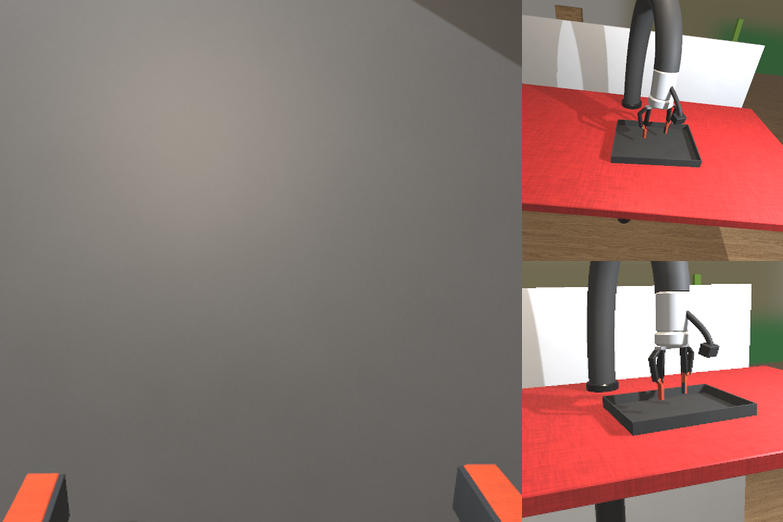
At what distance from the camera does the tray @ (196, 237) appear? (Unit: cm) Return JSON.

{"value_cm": 12.1}

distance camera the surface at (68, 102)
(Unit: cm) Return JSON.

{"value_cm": 10.9}

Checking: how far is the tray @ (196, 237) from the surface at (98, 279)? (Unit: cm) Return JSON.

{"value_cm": 2.4}

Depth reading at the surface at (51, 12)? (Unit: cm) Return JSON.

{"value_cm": 10.3}

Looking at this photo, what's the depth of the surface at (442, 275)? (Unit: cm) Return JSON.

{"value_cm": 13.3}

